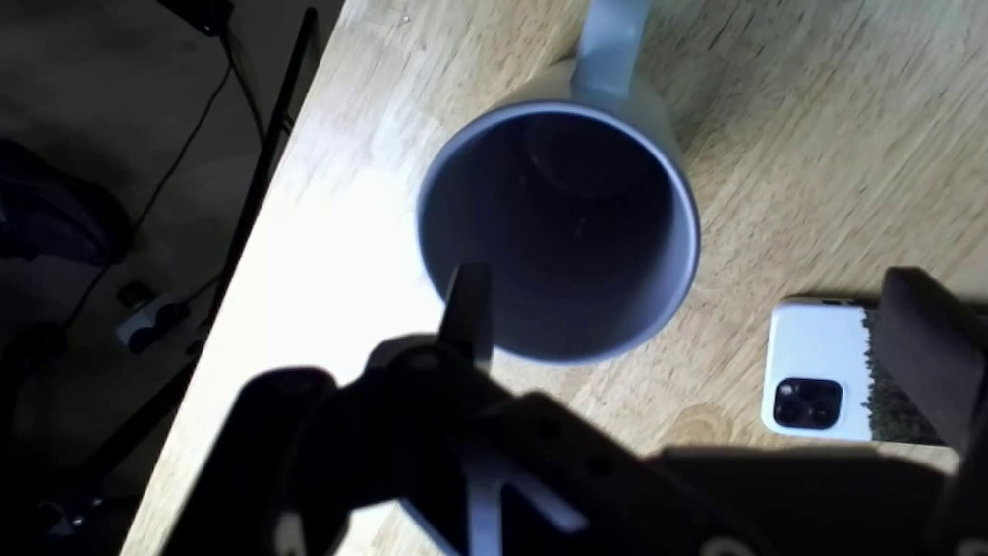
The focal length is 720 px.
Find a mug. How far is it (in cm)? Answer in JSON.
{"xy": [560, 241], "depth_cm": 29.7}
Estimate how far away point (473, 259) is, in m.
0.246
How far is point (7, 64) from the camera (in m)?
1.155
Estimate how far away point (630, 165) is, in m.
0.326
